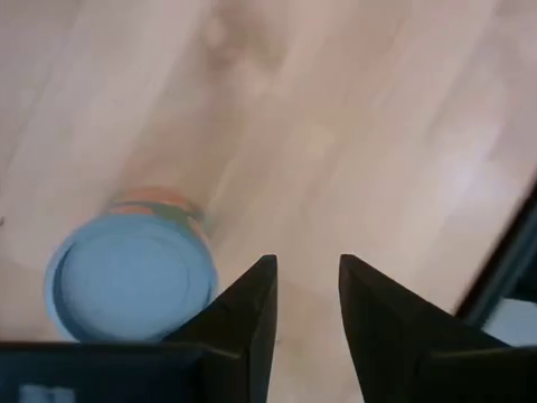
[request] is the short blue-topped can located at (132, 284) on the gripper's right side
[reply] no
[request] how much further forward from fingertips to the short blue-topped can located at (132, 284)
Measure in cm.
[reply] 2.0 centimetres
